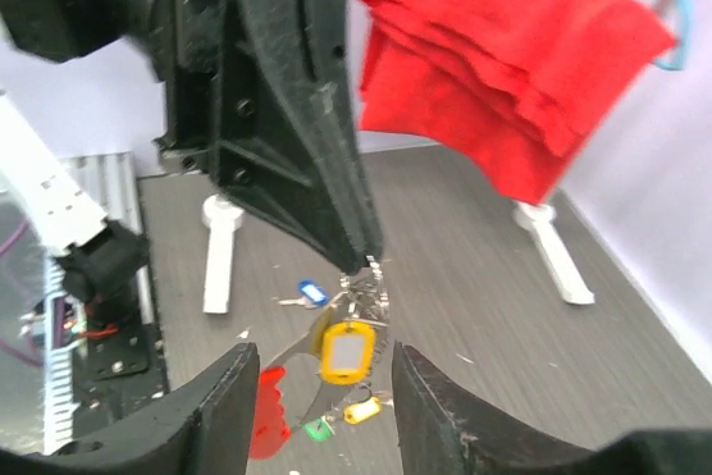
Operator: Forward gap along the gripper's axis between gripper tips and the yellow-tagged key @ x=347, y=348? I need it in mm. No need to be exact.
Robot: 25 mm.
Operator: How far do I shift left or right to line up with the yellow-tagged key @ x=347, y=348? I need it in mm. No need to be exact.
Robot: 8 mm right.
